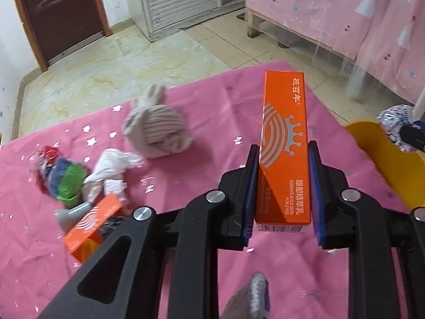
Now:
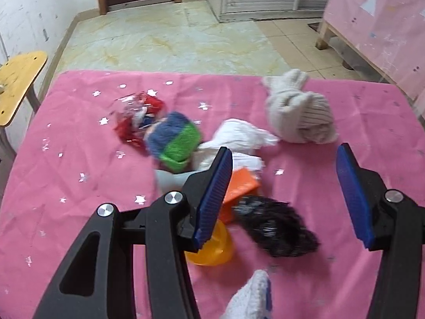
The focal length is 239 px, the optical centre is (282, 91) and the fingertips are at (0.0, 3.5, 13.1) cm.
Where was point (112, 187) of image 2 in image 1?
[42, 231]
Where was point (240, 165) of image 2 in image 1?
[109, 191]
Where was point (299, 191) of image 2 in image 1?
[166, 203]
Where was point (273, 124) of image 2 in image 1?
[131, 146]
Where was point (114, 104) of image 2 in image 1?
[29, 164]
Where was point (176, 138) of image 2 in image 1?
[63, 180]
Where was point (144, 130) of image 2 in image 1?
[47, 179]
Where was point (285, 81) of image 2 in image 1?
[145, 98]
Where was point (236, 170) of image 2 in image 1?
[106, 195]
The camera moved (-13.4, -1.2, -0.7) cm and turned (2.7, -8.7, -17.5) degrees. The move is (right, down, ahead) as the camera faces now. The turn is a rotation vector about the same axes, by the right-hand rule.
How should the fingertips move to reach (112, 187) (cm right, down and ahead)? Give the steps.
In image 1: (42, 231)
Lens distortion: too large to triangulate
Estimated depth ≈ 17.7 cm
Right of the camera ≈ -16.7 cm
Down from the camera ≈ 9.3 cm
Offset = (right, down, depth) − fingertips = (-16.7, 9.3, 17.7) − (0.0, 3.5, 13.1) = (-16.7, 5.8, 4.6) cm
If I closed now, would that point be between the fingertips? no
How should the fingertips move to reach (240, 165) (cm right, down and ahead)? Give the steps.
In image 1: (109, 191)
Lens distortion: too large to triangulate
Estimated depth ≈ 21.4 cm
Right of the camera ≈ -4.0 cm
Down from the camera ≈ 6.9 cm
Offset = (right, down, depth) − fingertips = (-4.0, 6.9, 21.4) − (0.0, 3.5, 13.1) = (-4.0, 3.4, 8.3) cm
If I closed now, would that point be between the fingertips? no
